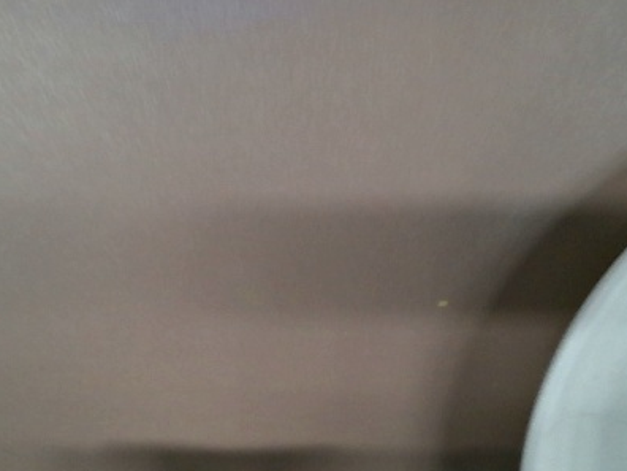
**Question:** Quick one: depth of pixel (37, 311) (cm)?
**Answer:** 16.9

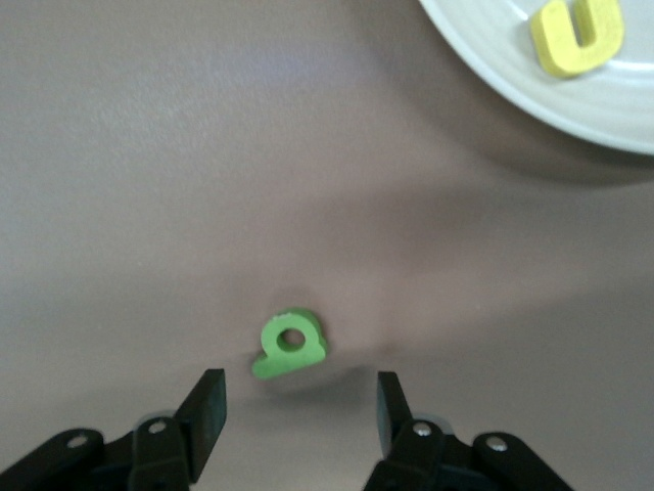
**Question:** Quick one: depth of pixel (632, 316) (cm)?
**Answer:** 15.2

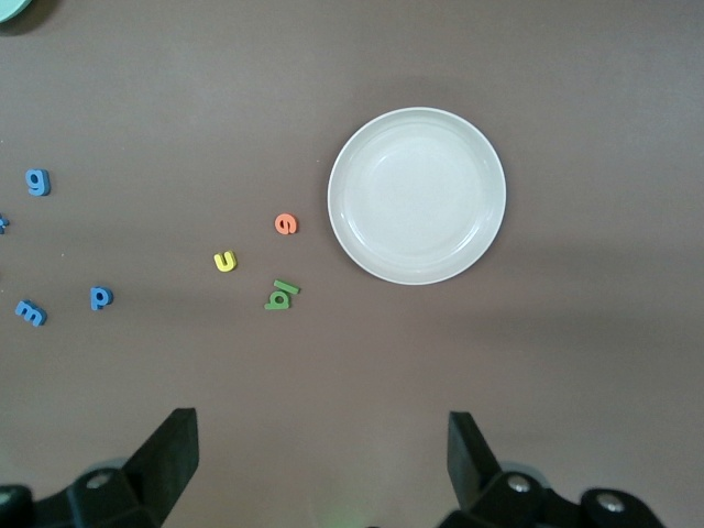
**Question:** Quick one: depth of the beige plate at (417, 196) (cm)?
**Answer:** 49.5

